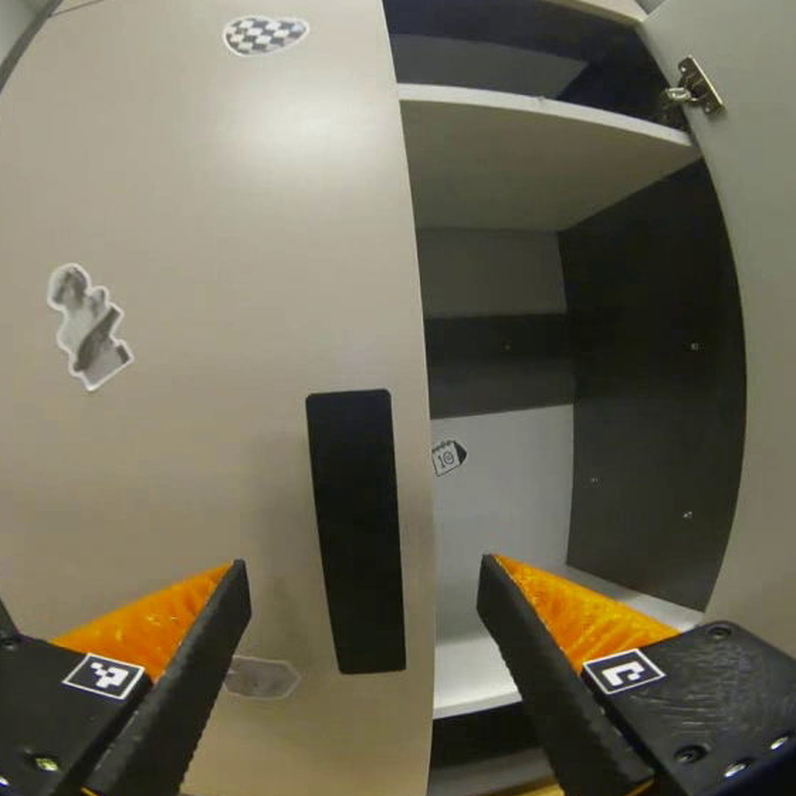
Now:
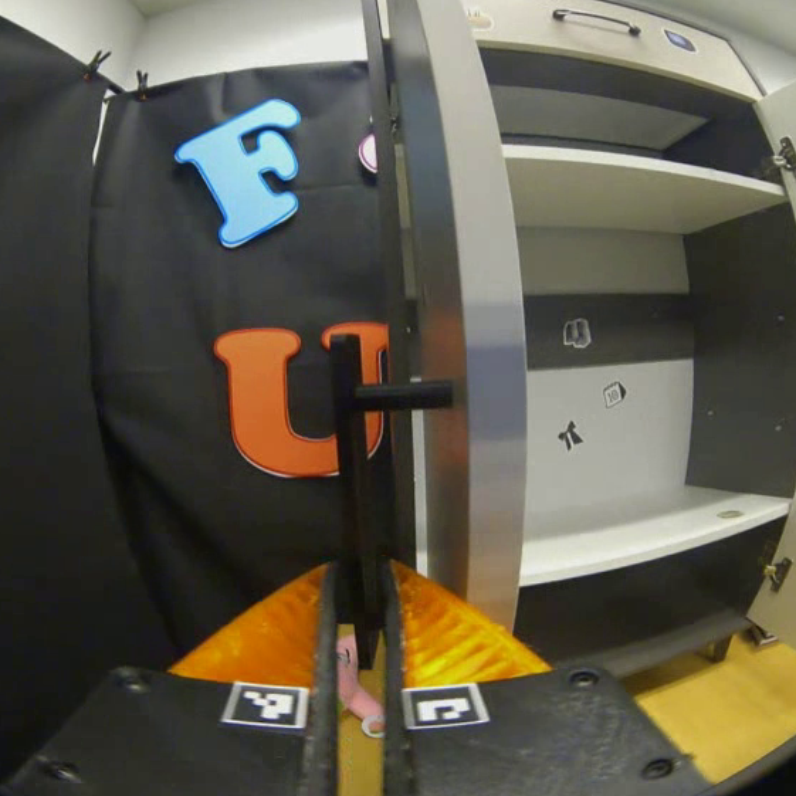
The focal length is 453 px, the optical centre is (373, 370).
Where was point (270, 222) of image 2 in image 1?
hidden
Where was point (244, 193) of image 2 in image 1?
hidden
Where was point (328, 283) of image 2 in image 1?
hidden
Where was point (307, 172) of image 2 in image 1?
hidden
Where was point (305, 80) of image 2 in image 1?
hidden
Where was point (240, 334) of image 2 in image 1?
hidden
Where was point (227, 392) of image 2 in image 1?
hidden
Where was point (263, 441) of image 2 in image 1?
hidden
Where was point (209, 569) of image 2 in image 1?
hidden
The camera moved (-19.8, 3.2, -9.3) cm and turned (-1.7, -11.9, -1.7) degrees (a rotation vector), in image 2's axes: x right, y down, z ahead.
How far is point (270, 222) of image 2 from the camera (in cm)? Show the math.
Match in image 1: hidden, so can't triangulate
Depth ≈ 76.9 cm
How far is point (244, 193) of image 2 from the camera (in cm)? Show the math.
Match in image 1: hidden, so can't triangulate
Depth ≈ 76.5 cm
